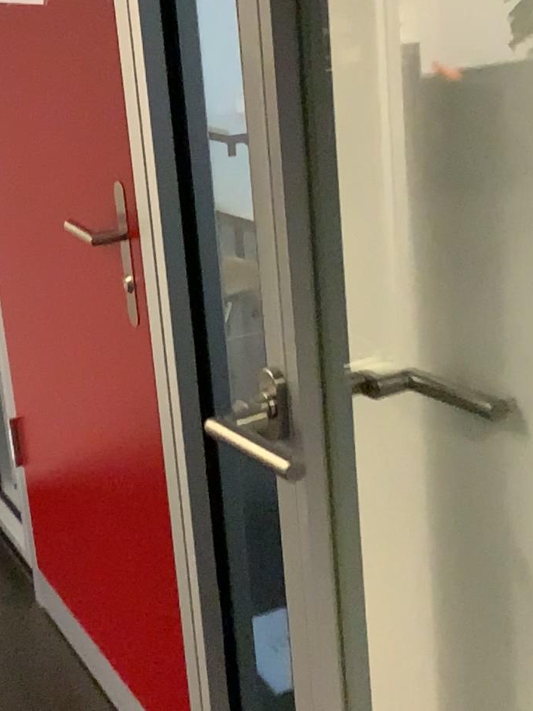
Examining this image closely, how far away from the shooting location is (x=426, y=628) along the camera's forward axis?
1281 millimetres

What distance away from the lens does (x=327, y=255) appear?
3.46 feet

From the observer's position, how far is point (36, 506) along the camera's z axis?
2.60 metres

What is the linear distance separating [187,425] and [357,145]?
2.29ft

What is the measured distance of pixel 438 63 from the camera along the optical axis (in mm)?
1072

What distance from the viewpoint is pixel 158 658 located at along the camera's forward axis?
221 cm

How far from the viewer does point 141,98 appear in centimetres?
175

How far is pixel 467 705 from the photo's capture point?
1267 mm

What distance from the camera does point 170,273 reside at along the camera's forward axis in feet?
5.79

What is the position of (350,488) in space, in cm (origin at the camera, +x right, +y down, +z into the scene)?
(8, 12, 114)

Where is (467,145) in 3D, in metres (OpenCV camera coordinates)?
(0.17, -0.18, 1.07)

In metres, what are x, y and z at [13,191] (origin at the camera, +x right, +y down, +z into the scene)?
(-0.49, -0.32, 2.40)

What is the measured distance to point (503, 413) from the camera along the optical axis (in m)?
1.10
